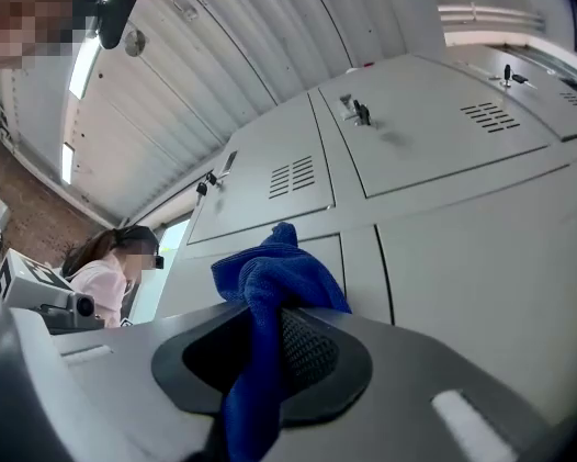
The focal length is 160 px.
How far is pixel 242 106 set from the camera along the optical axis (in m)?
1.268

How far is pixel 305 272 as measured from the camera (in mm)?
106

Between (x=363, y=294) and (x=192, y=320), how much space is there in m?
0.111

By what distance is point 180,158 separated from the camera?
1711mm

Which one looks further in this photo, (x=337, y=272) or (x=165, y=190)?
(x=165, y=190)

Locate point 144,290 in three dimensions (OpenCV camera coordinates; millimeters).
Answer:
(-2054, 926, 1840)

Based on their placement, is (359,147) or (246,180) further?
(246,180)

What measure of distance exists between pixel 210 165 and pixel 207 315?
1.908m

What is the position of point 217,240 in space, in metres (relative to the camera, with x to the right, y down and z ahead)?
(-0.104, 0.016, 0.232)

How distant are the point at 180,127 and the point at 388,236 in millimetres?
2083

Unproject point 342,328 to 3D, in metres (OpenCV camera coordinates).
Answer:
(0.026, 0.045, 0.071)

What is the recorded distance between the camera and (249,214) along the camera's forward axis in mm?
226

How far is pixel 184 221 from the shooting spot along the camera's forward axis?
7.332 ft

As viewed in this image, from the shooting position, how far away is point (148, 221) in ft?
8.042

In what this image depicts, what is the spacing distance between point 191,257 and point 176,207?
2.429 m

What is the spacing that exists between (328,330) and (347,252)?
7.8cm

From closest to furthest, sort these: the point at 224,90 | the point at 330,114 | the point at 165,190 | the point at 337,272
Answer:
the point at 337,272, the point at 330,114, the point at 224,90, the point at 165,190

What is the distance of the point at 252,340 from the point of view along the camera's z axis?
0.306ft

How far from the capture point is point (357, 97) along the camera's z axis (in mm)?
253

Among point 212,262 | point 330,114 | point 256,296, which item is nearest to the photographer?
point 256,296

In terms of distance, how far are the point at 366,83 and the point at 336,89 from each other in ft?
0.255

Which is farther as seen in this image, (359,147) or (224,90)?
(224,90)

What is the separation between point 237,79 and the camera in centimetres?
104.8
